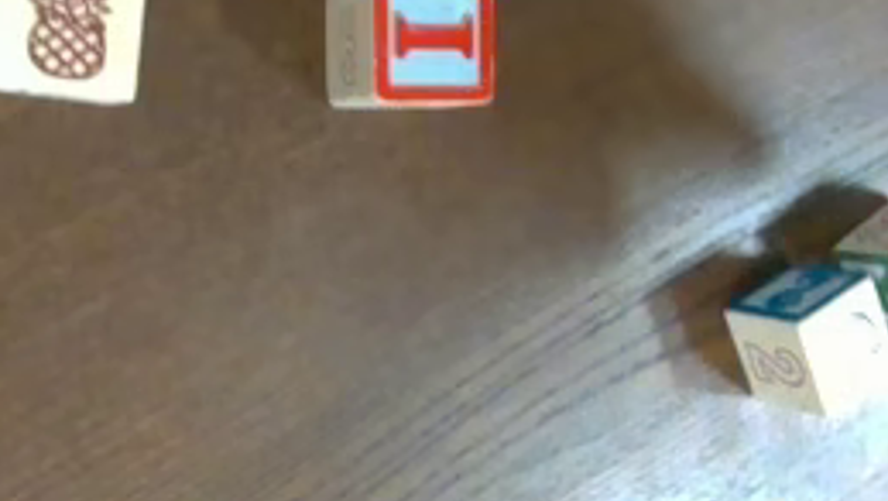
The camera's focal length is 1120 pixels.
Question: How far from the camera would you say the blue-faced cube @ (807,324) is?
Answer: ~11.6 inches.

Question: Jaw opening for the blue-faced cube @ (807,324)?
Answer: ~1.6 inches.

